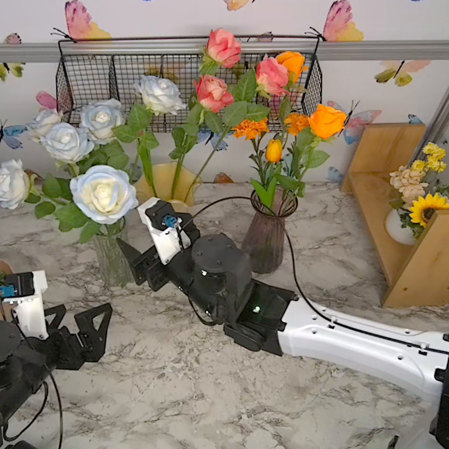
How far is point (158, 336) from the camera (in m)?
0.945
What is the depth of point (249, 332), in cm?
55.4
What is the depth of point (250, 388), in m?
0.874
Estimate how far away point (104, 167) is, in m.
0.609
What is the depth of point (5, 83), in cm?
103.2
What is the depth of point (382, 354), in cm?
48.0
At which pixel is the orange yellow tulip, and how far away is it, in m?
(275, 151), 0.861 m
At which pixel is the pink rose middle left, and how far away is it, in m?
(214, 93), 0.816 m
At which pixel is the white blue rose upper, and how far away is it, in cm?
(12, 187), 71.8 cm
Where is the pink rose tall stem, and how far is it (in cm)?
(223, 46), 81.0 cm
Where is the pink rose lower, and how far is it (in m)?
(271, 73), 0.781 m
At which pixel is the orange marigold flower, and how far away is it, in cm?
(249, 130), 84.8 cm
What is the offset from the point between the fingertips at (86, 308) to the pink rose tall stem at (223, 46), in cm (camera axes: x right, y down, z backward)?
22.6, -46.1, -13.2
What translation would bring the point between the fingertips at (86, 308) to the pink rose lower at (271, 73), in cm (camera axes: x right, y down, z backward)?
30.9, -39.9, -10.3
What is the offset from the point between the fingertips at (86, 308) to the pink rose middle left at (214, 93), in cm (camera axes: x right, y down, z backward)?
21.0, -37.5, -13.8
